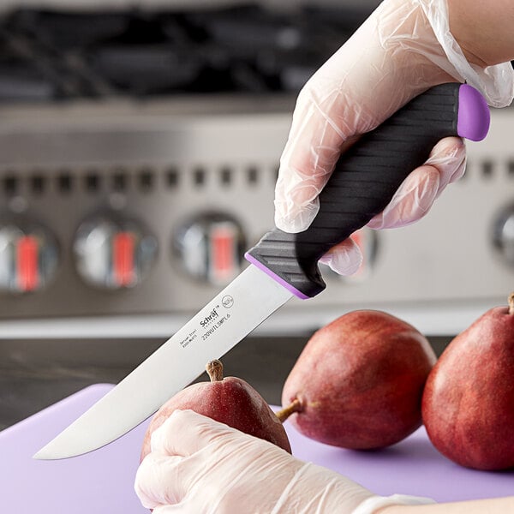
What depth does the camera see the stainless steel blade located at column 173, row 363 at (meters)?

0.699

If you stretched a string from the stainless steel blade located at column 173, row 363 straight to the stove control knob located at column 113, row 252, how long would it be (meters)?

0.611

Need depth of the stove control knob located at column 113, row 252 from the camera. Give it in meters.

1.301

Tell me the distance from the viewpoint to the ribbed handle grip. Give it in meters.

0.687

